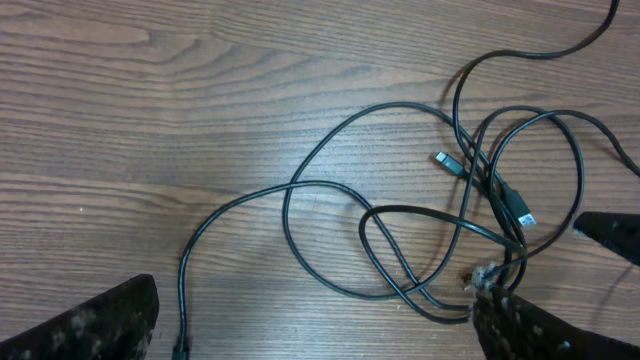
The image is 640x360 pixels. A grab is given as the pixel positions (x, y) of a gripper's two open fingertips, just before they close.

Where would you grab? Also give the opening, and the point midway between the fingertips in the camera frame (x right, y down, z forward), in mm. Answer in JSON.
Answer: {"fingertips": [[498, 212], [525, 194]], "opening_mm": 36, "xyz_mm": [184, 22, 311]}

